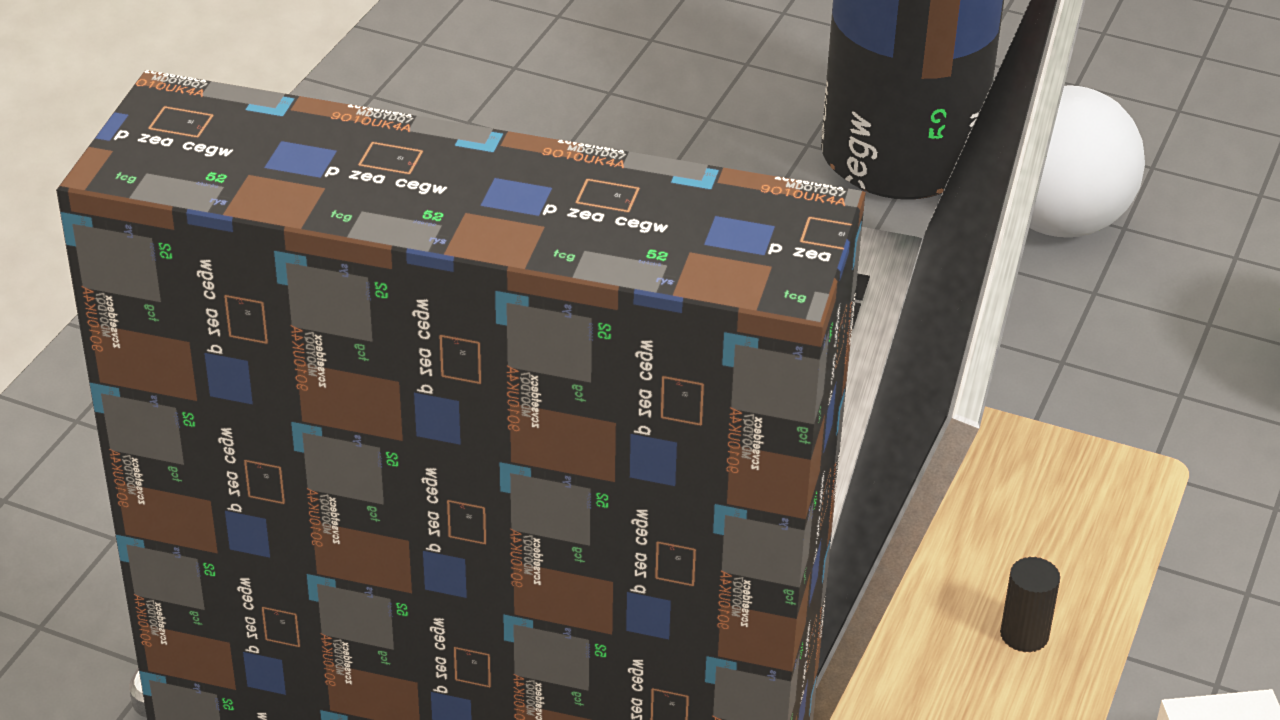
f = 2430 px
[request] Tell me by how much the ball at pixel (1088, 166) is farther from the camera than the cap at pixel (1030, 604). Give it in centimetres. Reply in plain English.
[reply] Around 15.6 cm, I think.
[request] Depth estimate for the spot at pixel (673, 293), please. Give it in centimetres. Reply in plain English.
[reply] It's 56.6 cm away.
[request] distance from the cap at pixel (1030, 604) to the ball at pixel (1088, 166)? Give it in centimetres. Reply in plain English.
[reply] That's roughly 23.4 cm.
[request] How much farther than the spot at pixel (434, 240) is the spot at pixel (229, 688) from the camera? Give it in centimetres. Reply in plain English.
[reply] 12.2 cm, approximately.
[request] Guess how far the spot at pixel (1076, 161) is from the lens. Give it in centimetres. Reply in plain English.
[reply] Looks like 101.4 cm.
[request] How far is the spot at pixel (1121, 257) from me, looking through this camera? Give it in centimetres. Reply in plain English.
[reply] 104.9 cm or so.
